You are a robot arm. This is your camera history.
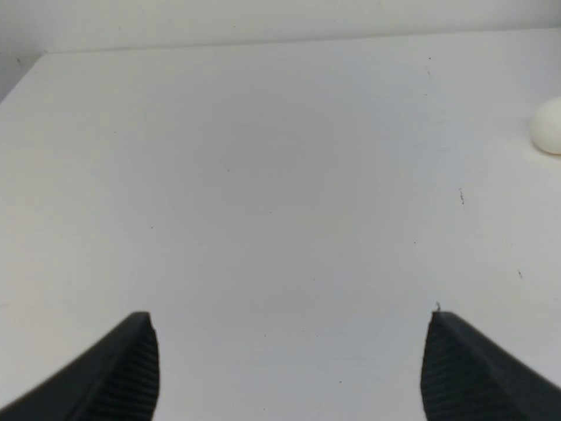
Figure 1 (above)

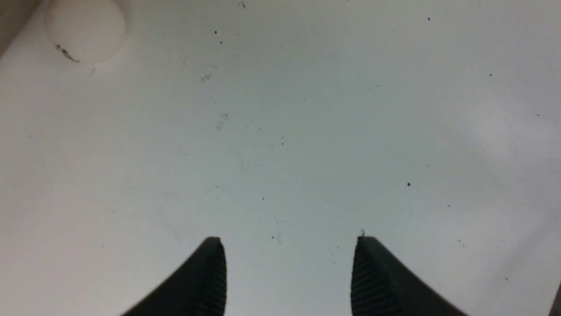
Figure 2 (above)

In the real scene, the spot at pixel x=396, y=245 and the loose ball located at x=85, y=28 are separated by 23.0 cm, point to point.
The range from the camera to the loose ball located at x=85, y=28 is 21.7 cm.
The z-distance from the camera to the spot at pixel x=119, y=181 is 24.4 cm.
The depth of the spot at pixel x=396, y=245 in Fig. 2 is 28.2 cm.
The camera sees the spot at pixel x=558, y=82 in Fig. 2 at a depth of 32.8 cm.
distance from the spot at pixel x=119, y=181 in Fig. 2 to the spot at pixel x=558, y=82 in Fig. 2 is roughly 33.3 cm
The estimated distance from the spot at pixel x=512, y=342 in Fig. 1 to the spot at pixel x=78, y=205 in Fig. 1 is 28.3 cm.
